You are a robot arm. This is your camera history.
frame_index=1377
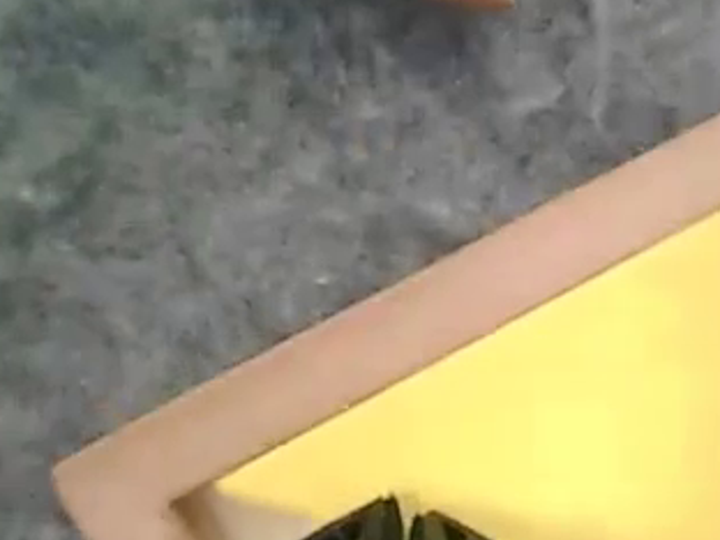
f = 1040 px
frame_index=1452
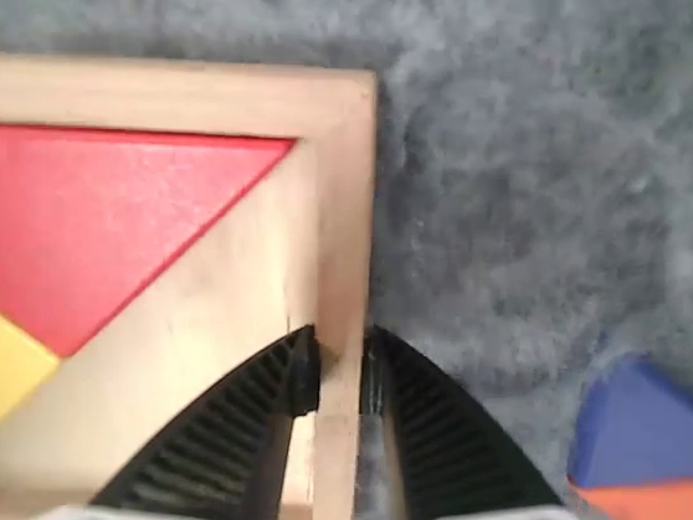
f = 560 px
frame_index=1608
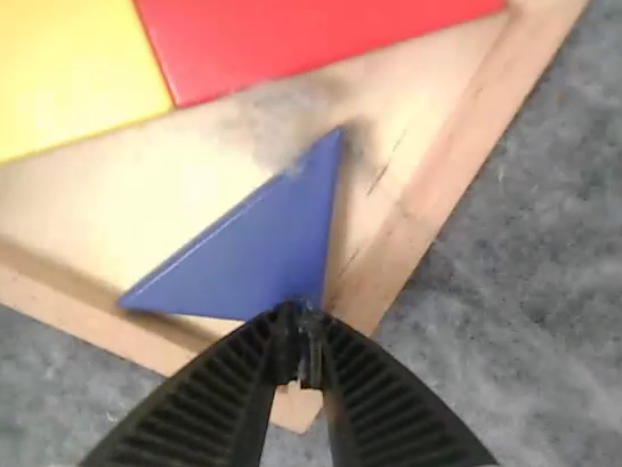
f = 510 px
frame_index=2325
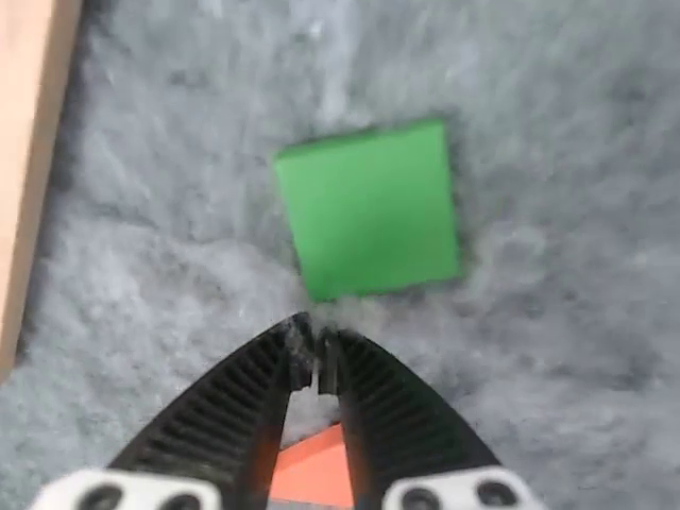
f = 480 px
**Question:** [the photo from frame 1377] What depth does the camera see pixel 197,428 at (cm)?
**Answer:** Looking through the camera, pixel 197,428 is about 12.6 centimeters away.

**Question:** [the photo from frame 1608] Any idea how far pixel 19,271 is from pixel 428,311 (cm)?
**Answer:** A straight line from pixel 19,271 to pixel 428,311 would be 9.9 centimeters long.

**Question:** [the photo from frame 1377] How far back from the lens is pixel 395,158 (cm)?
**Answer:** From the lens, pixel 395,158 is about 13.3 centimeters away.

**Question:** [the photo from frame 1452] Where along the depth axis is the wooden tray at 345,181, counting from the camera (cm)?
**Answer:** From the look of it, the wooden tray at 345,181 is 9.9 centimeters from the camera.

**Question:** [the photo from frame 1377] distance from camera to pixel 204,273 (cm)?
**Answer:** From where the picture was taken, pixel 204,273 is about 13.1 centimeters away.

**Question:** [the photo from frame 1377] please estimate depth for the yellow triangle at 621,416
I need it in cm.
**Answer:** Measured from the camera, the yellow triangle at 621,416 is 12.9 centimeters away.

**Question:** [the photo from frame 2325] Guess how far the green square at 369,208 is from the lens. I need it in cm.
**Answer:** From where the picture was taken, the green square at 369,208 is about 10.4 centimeters away.

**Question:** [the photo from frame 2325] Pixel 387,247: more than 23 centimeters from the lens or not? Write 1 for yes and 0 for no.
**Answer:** 0

